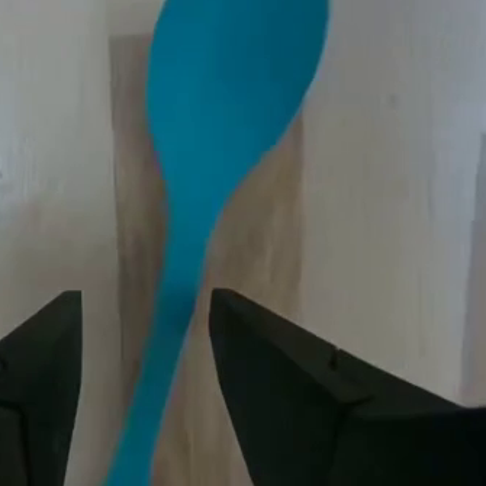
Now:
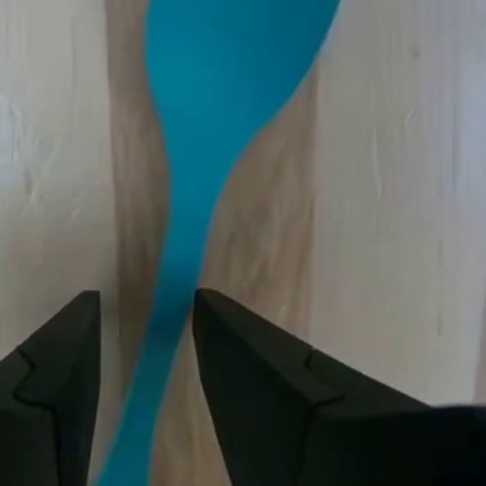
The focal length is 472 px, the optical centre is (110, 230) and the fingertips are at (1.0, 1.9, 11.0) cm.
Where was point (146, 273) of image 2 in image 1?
[147, 290]
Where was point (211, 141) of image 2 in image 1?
[206, 176]
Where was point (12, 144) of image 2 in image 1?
[22, 179]
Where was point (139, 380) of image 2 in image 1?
[143, 386]
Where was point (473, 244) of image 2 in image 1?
[453, 269]
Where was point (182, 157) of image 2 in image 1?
[179, 190]
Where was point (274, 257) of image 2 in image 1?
[267, 276]
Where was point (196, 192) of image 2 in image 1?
[193, 220]
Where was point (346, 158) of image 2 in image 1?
[331, 191]
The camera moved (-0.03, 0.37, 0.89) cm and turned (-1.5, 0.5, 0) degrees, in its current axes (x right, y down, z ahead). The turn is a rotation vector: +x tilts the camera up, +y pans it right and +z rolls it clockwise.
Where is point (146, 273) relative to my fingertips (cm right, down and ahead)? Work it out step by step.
Same point in image 1: (147, 290)
Lens distortion: small
Without the rotation = (147, 290) rotated by (1.5, -0.5, 0) degrees = (143, 277)
Parallax in y = 277 - 273 = 4 px, too small to triangulate
Depth by eye ≈ 11.1 cm
Right of the camera = (x - centre x) · depth / focal length = (146 - 110) · 11.1 / 472 = 0.8 cm
Down from the camera = (y - centre y) · depth / focal length = (273 - 230) · 11.1 / 472 = 1.0 cm
Offset = (right, down, depth) - fingertips = (0.8, 1.0, 11.1) - (1.0, 1.9, 11.0) = (-0.2, -0.9, 0.1) cm
Between the fingers? yes
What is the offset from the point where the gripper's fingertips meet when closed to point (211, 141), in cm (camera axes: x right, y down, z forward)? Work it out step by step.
Same point in image 1: (206, 176)
Lens distortion: small
Without the rotation = (206, 176) rotated by (1.5, -0.5, 0) degrees = (202, 164)
Parallax in y = 164 - 141 = 23 px
Pixels from centre = 164 - 230 = -66 px
Depth = (focal length · move down - pixels from centre · move ahead) / parallax = (472 · 0.37 - (-66) · 0.89) / 23 = (174.64 - (-58.74)) / 23 = 233.38 / 23 = 10.1 cm
Right of the camera = (x - centre x) · depth / focal length = (211 - 110) · 10.1 / 472 = 2.2 cm
Down from the camera = (y - centre y) · depth / focal length = (141 - 230) · 10.1 / 472 = -1.9 cm
Offset = (right, down, depth) - fingertips = (2.2, -1.9, 10.1) - (1.0, 1.9, 11.0) = (1.2, -3.8, -0.9) cm
Between the fingers? no
